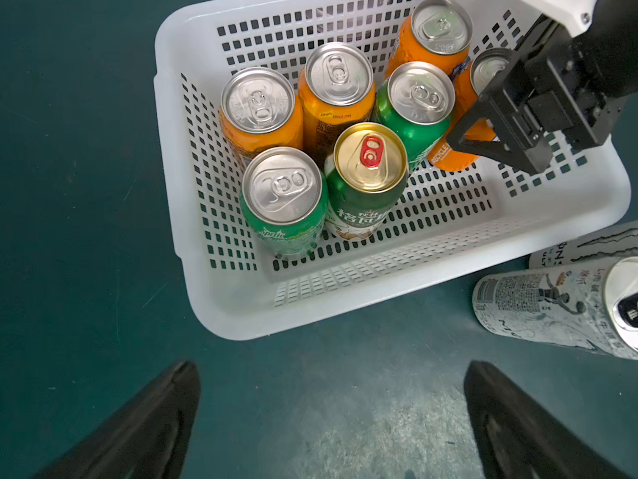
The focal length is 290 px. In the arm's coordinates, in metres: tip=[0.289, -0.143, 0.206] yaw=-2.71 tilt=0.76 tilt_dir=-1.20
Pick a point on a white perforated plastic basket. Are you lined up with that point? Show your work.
White perforated plastic basket: pixel (470, 218)
Where the gripper would land if lowered vertically: (320, 330)
Gap right in the image: about 0.167 m
Gap up in the image: about 0.110 m
Image right, in the arm's axes = (cos(yaw), sin(yaw)) = (cos(-2.71), sin(-2.71)) = (-0.908, -0.418)
Image up, in the arm's axes = (-sin(yaw), cos(yaw)) = (0.418, -0.908)
Move = gap right * image right + gap up * image up = 0.167 * (-0.908, -0.418) + 0.110 * (0.418, -0.908) = (-0.106, -0.170) m
Target = tip + move = (0.289, -0.143) + (-0.106, -0.170) = (0.183, -0.313) m
Length of the move = sqrt((-0.106)^2 + (-0.170)^2) = 0.200 m
Lined up (within 0.02 m)? 0.200 >= 0.02, so no
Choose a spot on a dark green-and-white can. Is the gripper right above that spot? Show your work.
Dark green-and-white can: pixel (284, 191)
Where the gripper would land if lowered vertically: (320, 330)
Gap right in the image: about -0.027 m
Gap up in the image: about 0.092 m
Image right, in the arm's axes = (cos(yaw), sin(yaw)) = (cos(-2.71), sin(-2.71)) = (-0.908, -0.418)
Image up, in the arm's axes = (-sin(yaw), cos(yaw)) = (0.418, -0.908)
Move = gap right * image right + gap up * image up = -0.027 * (-0.908, -0.418) + 0.092 * (0.418, -0.908) = (0.063, -0.072) m
Target = tip + move = (0.289, -0.143) + (0.063, -0.072) = (0.352, -0.215) m
Length of the move = sqrt(0.063^2 + (-0.072)^2) = 0.096 m
Lined up (within 0.02 m)? 0.096 >= 0.02, so no
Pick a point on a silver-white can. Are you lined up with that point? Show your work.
Silver-white can: pixel (617, 306)
Where the gripper would land if lowered vertically: (320, 330)
Gap right in the image: about 0.169 m
Gap up in the image: about 0.021 m
Image right, in the arm's axes = (cos(yaw), sin(yaw)) = (cos(-2.71), sin(-2.71)) = (-0.908, -0.418)
Image up, in the arm's axes = (-sin(yaw), cos(yaw)) = (0.418, -0.908)
Move = gap right * image right + gap up * image up = 0.169 * (-0.908, -0.418) + 0.021 * (0.418, -0.908) = (-0.145, -0.090) m
Target = tip + move = (0.289, -0.143) + (-0.145, -0.090) = (0.144, -0.233) m
Length of the move = sqrt((-0.145)^2 + (-0.090)^2) = 0.171 m
Lined up (within 0.02 m)? 0.171 >= 0.02, so no
